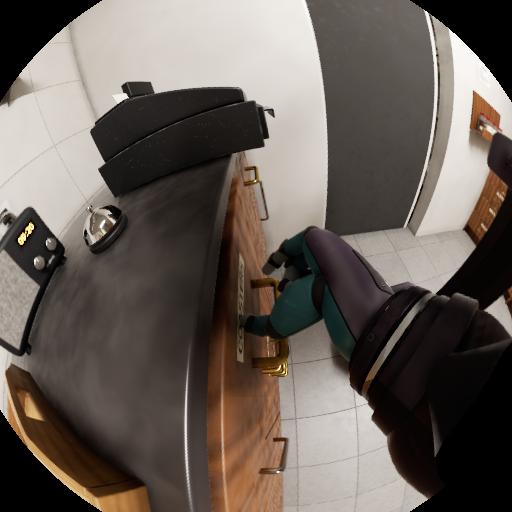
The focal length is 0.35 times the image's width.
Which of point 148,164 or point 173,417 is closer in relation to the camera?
point 173,417

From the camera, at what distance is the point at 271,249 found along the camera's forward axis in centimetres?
118.3

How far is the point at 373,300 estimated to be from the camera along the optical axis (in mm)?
67

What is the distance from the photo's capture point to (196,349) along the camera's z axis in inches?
3.95

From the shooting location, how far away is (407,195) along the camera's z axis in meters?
0.940

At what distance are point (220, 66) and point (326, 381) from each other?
1446 mm

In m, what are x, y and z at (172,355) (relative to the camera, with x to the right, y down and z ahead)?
(-0.053, 0.063, 0.094)

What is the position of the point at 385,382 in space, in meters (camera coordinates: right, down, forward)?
(0.043, 0.042, 0.038)

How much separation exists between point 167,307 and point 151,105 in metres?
0.360

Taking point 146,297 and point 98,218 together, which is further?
point 98,218

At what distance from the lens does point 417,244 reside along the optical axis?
1.044 meters

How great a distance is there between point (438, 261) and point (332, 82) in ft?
4.703

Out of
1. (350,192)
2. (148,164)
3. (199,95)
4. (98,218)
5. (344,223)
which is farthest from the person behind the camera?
(344,223)

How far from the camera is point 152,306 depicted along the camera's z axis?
0.398 ft

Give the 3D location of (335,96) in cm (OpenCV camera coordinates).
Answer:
(37.4, -75.1, 55.0)

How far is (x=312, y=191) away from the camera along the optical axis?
33.56 inches

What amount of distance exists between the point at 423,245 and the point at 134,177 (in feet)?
5.906

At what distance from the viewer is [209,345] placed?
12.0cm

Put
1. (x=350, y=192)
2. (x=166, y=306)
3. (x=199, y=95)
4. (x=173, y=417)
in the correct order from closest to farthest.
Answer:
(x=173, y=417)
(x=166, y=306)
(x=199, y=95)
(x=350, y=192)

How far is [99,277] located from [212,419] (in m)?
0.199

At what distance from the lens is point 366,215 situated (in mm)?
1106

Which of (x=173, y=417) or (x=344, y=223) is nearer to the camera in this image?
(x=173, y=417)

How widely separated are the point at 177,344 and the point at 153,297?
1.93 inches
